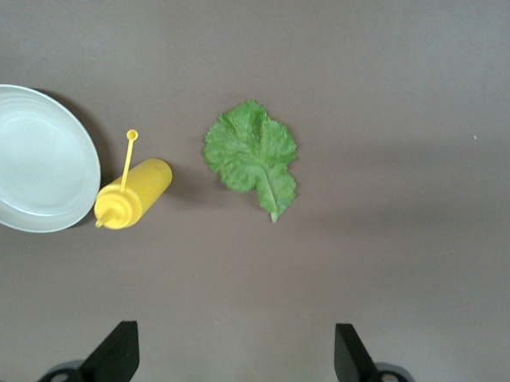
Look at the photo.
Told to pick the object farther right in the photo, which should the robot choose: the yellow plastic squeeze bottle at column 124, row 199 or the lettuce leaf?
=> the lettuce leaf
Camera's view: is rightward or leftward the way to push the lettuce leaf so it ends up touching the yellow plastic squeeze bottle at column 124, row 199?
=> leftward
